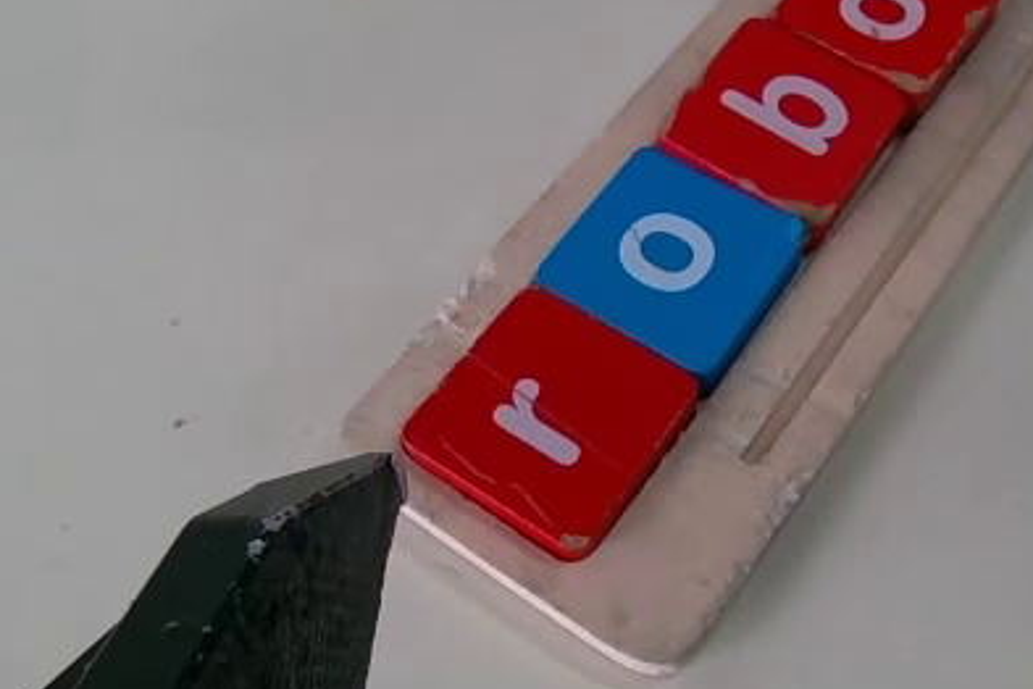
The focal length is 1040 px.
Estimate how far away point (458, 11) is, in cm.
19.4
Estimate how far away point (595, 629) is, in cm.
14.3
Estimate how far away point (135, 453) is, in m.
0.154
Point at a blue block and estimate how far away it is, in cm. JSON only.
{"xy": [674, 259], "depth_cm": 15.9}
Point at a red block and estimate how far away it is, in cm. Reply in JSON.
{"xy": [555, 416], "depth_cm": 14.8}
